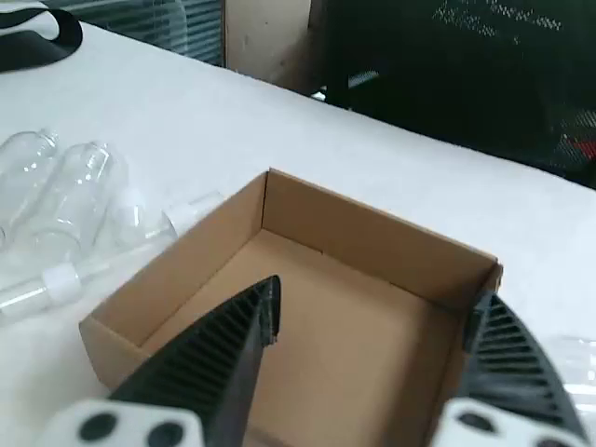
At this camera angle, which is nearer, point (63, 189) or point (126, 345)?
point (126, 345)

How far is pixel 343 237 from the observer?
0.891 ft

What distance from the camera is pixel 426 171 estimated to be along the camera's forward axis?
396 millimetres

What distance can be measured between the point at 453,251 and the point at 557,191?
0.744ft

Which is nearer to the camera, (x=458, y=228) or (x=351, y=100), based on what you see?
(x=458, y=228)

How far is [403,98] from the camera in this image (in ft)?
2.053

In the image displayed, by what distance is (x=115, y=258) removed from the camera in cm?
26.7

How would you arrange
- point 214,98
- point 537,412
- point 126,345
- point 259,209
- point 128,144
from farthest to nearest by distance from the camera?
point 214,98 → point 128,144 → point 259,209 → point 126,345 → point 537,412

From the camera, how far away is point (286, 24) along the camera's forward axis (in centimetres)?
135.3

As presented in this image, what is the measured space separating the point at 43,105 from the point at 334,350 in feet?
1.188

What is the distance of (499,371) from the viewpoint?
0.091 m

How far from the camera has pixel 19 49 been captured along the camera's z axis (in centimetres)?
46.2

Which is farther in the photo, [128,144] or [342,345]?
[128,144]

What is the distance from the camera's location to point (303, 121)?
0.442 metres

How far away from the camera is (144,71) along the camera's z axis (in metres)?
0.489

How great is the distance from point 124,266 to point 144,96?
0.804 feet

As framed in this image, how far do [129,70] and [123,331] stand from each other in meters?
0.385

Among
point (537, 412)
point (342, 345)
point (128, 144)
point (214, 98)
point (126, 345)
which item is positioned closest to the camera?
point (537, 412)

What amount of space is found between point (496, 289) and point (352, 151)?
228mm

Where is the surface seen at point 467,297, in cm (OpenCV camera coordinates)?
(9.5, 4.4, 24.9)

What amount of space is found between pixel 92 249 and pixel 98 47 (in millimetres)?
368

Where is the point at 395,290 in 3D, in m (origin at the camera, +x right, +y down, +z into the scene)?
(0.057, 0.043, 0.271)

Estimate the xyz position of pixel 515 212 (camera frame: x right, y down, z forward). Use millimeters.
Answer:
(179, -9, 362)
